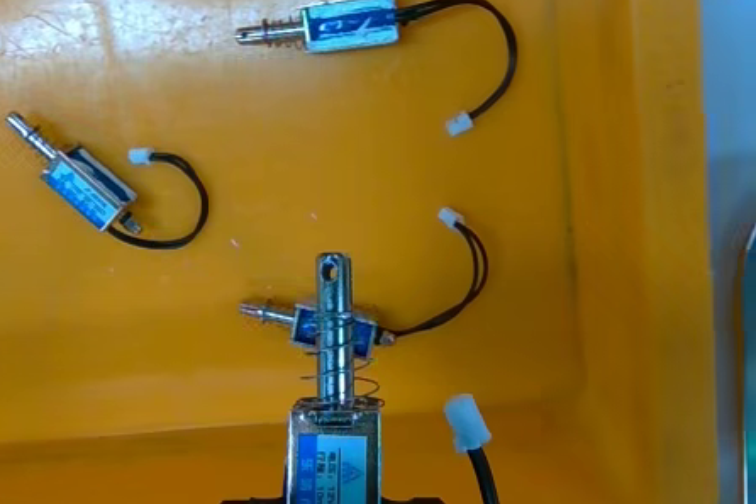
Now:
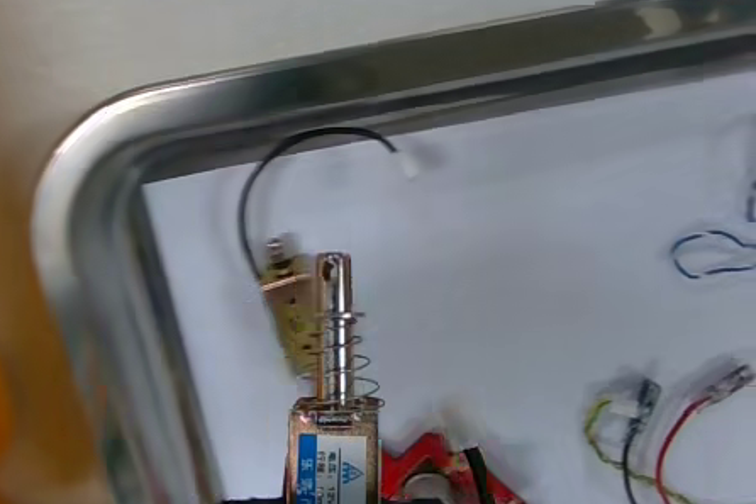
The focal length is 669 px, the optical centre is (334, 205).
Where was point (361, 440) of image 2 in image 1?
moved
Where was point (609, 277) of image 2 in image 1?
out of view
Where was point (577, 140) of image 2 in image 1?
out of view
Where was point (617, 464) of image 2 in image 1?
out of view
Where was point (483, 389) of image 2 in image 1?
out of view
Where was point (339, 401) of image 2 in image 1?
moved
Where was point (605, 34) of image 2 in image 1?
out of view
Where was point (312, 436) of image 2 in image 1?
moved
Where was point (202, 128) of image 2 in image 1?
out of view
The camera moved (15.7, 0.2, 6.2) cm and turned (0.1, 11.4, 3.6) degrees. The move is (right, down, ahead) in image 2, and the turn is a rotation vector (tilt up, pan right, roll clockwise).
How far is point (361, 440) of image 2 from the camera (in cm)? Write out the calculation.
In image 1: it moved, so can't triangulate
Estimated depth: about 9.8 cm
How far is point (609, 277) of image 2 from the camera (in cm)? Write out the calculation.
In image 1: out of view, so can't triangulate
Estimated depth: about 21.1 cm
